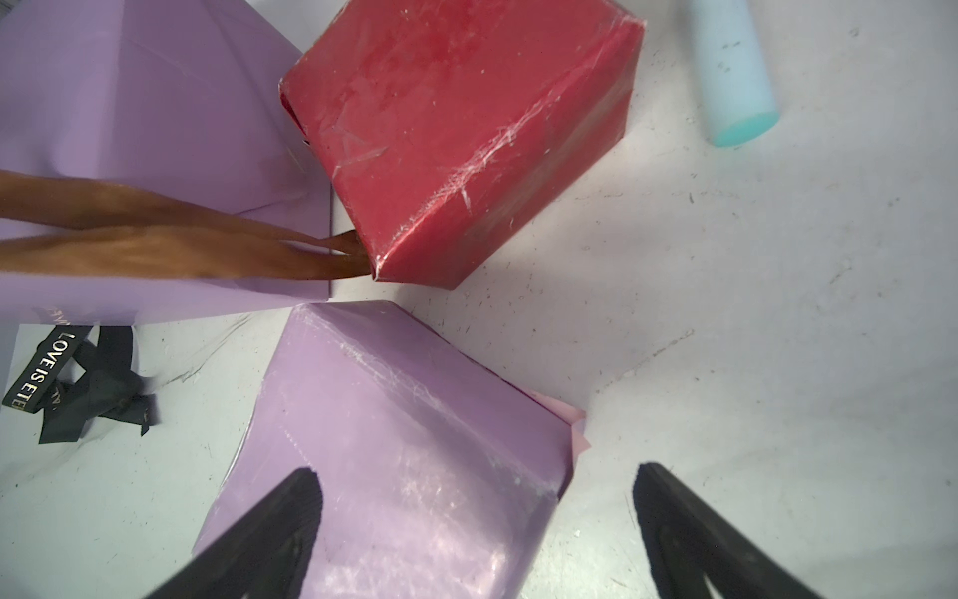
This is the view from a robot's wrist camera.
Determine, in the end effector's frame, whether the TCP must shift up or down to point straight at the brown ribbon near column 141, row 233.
up
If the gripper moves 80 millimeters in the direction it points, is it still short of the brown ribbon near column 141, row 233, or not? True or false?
false
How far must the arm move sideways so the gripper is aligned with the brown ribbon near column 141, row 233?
0.13 meters to the left
